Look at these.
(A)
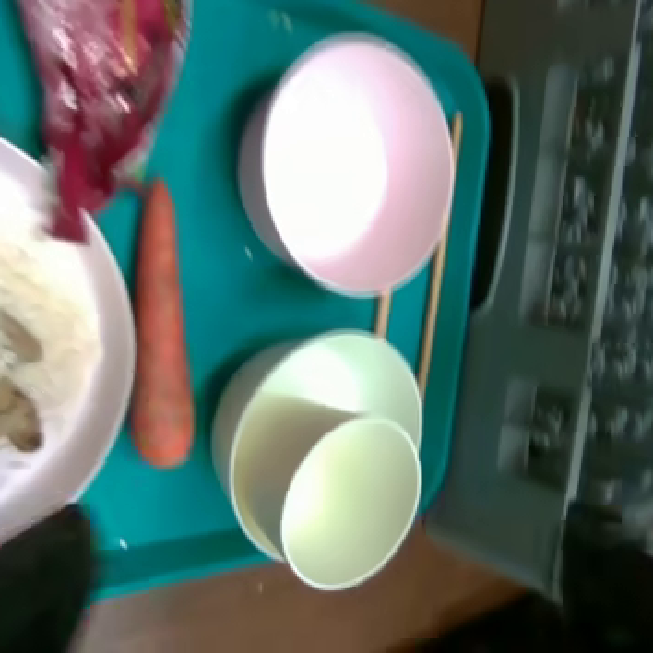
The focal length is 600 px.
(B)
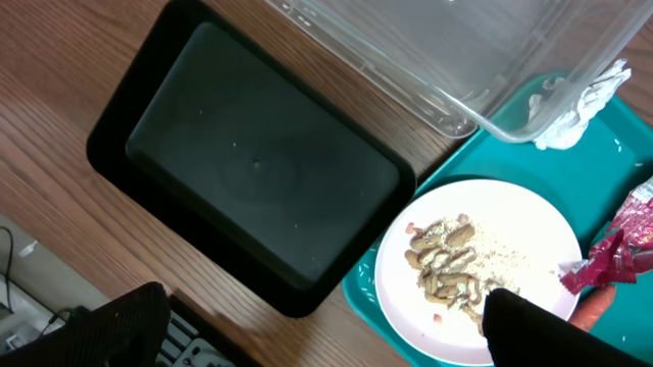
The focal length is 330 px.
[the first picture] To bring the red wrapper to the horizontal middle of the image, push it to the right.
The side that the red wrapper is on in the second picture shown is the right.
